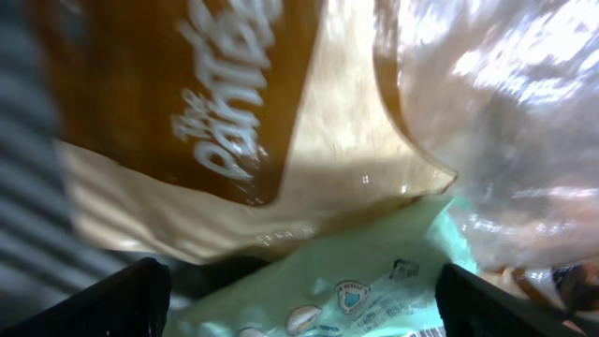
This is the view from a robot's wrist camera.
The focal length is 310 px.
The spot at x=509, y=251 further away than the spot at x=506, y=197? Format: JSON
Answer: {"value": true}
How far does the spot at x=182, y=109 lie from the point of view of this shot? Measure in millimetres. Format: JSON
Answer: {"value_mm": 70}
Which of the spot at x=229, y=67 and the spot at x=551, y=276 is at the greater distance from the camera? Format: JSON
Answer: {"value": "spot at x=551, y=276"}
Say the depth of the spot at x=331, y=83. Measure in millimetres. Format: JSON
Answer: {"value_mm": 62}
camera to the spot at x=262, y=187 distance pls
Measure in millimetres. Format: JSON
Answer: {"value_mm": 79}
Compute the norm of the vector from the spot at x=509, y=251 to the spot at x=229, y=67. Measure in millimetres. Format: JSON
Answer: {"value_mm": 119}
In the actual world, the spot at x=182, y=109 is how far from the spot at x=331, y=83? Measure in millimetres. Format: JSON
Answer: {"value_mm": 35}
